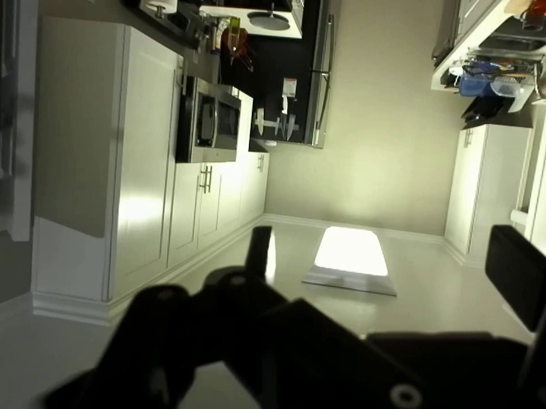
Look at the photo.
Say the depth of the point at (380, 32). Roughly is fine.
About 409cm.

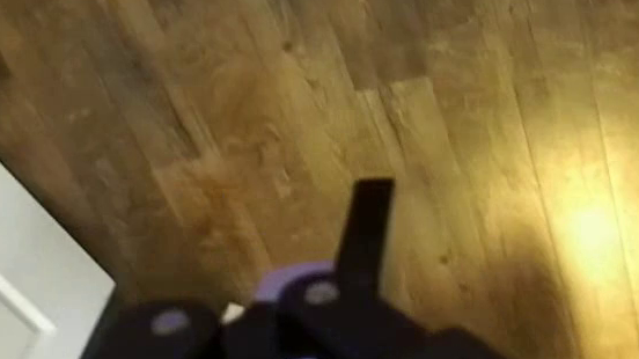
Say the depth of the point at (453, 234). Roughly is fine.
About 200cm.

